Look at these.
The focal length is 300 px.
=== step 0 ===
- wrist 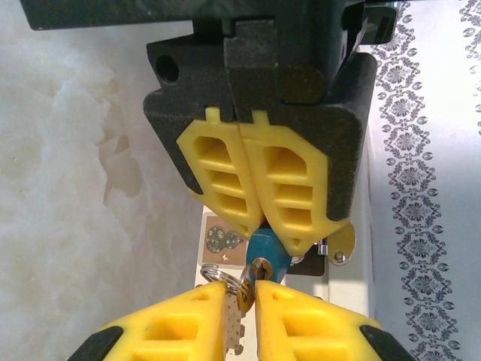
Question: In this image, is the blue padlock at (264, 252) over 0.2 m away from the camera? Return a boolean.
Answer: false

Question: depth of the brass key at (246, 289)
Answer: roughly 0.089 m

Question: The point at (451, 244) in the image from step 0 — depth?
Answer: roughly 0.460 m

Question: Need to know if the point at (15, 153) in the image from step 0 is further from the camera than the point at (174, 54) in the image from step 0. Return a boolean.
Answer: true

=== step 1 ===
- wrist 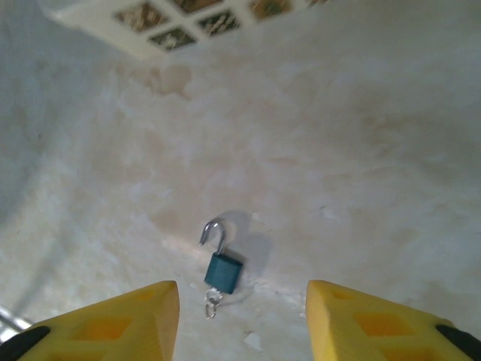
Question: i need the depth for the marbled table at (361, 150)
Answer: roughly 0.195 m

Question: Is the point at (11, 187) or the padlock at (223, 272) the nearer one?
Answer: the padlock at (223, 272)

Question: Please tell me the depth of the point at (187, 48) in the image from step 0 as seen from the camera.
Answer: roughly 0.059 m

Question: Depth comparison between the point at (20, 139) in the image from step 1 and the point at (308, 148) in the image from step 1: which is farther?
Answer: the point at (20, 139) in the image from step 1

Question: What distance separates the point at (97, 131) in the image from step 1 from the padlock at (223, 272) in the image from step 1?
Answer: roughly 0.168 m

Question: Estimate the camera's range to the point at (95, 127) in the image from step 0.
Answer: roughly 0.174 m

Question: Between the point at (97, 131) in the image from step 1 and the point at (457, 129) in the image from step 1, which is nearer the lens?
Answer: the point at (457, 129) in the image from step 1

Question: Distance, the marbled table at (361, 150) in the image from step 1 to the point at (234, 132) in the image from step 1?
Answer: roughly 0.091 m

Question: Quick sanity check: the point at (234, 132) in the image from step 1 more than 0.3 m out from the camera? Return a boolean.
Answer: false

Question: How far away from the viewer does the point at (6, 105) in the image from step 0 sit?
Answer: roughly 0.143 m

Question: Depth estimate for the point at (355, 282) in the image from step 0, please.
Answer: roughly 0.121 m

